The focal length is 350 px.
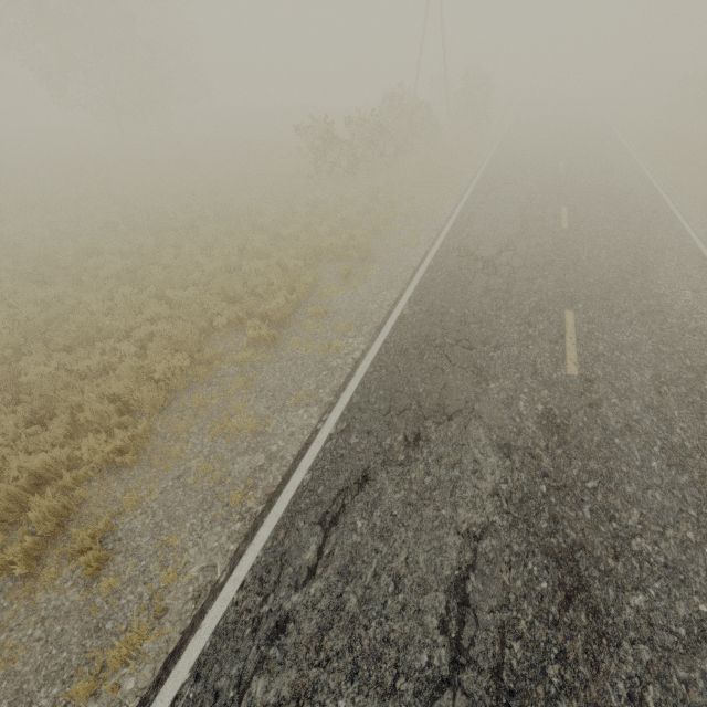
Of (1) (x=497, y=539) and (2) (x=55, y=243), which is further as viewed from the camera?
(2) (x=55, y=243)

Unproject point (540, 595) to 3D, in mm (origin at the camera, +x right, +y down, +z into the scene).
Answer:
(2017, 2612, 3809)

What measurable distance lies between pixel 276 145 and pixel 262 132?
27.6ft

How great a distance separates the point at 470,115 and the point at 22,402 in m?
32.6

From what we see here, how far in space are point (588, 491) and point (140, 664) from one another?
5614 mm

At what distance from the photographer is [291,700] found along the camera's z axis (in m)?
3.31

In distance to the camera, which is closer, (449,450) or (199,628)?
(199,628)

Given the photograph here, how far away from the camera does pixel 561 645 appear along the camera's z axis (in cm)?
348

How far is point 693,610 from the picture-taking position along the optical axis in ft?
12.0

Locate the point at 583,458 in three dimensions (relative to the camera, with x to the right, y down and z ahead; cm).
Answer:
(329, 151, 504)

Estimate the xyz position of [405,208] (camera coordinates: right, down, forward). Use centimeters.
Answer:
(206, -570, 1388)

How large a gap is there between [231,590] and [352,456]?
2220 millimetres

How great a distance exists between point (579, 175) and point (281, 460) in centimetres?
1839

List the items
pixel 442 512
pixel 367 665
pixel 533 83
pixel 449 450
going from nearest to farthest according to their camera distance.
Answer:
pixel 367 665 < pixel 442 512 < pixel 449 450 < pixel 533 83

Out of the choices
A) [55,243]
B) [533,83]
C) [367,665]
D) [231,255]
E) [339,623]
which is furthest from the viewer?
[533,83]

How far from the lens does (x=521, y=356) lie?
680cm

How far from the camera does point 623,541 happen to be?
13.7ft

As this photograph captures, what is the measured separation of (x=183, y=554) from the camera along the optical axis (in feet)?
15.0

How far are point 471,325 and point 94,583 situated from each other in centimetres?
748

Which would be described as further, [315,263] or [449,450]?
[315,263]

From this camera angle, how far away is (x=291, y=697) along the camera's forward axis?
3328 mm

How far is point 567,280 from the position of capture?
351 inches

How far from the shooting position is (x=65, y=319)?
9.16 m
